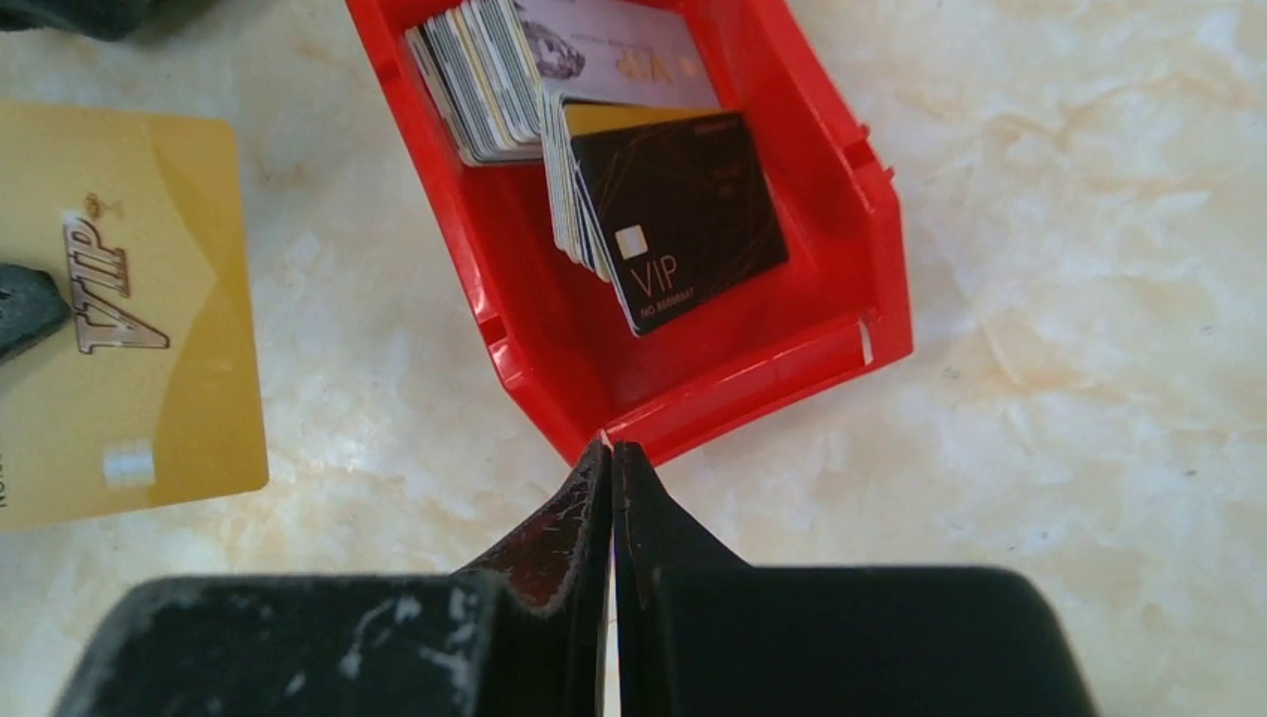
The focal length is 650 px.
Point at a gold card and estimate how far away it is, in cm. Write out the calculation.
Location: (129, 395)
Opposite edges: (133, 114), (133, 510)
Span in pixels = 510 - 114 = 396 px
Physical span ≈ 8.6 cm
Distance = focal length · physical span / span in pixels = 650 · 8.6 / 396 = 14.1 cm
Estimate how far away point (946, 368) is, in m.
0.241
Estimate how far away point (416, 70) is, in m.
0.207
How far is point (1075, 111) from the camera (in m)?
0.241
